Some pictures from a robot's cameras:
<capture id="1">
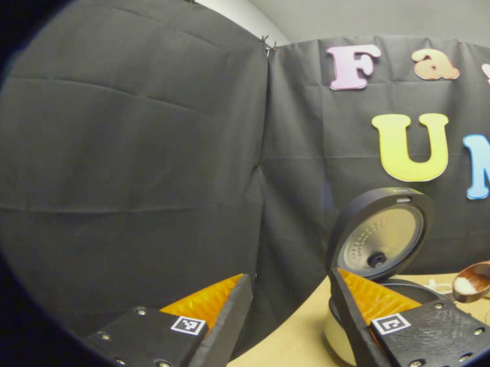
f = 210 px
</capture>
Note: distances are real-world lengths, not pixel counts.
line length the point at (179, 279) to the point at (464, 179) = 1.23 meters
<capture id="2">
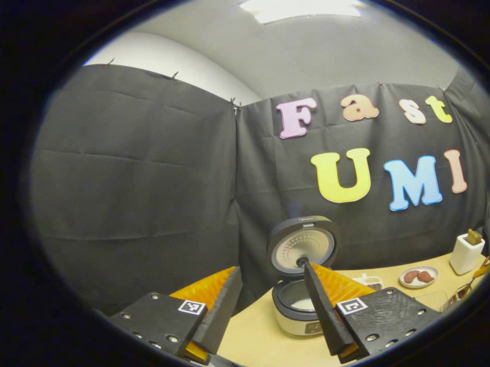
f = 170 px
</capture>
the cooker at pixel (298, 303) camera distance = 0.39 meters
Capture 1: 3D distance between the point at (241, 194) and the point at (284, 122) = 0.46 meters
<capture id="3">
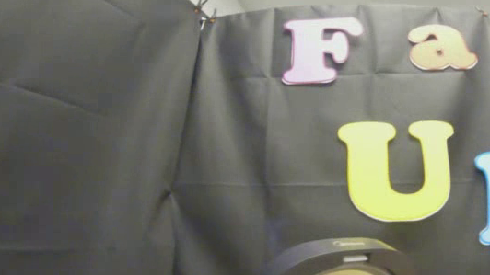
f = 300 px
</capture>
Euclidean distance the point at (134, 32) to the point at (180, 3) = 0.38 meters
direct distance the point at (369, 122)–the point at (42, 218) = 0.96 meters
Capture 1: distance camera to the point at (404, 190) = 0.31 meters
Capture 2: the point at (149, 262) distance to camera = 0.62 meters
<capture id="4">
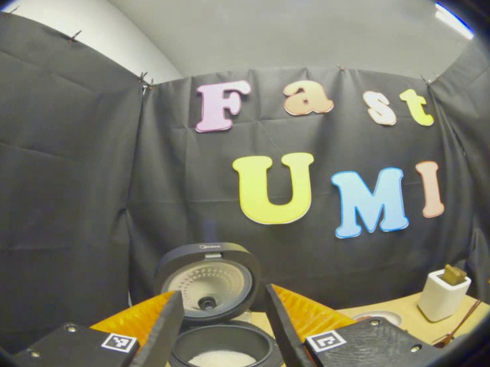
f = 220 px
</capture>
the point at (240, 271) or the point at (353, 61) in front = the point at (240, 271)
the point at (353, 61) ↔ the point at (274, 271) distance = 2.82 meters
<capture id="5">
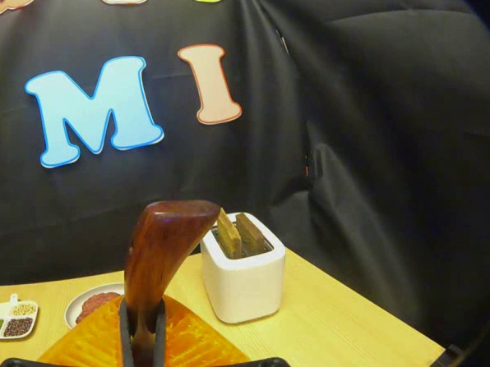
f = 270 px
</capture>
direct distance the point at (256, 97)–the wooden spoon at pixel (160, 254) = 0.87 meters
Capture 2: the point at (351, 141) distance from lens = 0.80 meters
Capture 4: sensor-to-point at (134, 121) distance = 1.09 meters
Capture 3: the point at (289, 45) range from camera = 1.12 meters
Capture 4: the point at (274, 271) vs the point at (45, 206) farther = the point at (274, 271)
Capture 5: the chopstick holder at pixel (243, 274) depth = 0.40 meters
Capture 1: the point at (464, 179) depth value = 0.49 meters
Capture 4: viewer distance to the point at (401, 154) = 0.85 meters
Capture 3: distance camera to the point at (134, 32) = 0.94 meters
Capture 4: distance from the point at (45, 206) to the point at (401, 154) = 1.60 meters
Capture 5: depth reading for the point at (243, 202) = 0.93 meters
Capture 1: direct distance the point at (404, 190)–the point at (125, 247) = 0.76 meters
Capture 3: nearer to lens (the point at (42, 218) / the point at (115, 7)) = the point at (42, 218)
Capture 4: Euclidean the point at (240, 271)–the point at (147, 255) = 0.67 meters
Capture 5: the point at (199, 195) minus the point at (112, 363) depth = 0.77 meters
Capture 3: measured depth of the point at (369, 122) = 0.86 meters
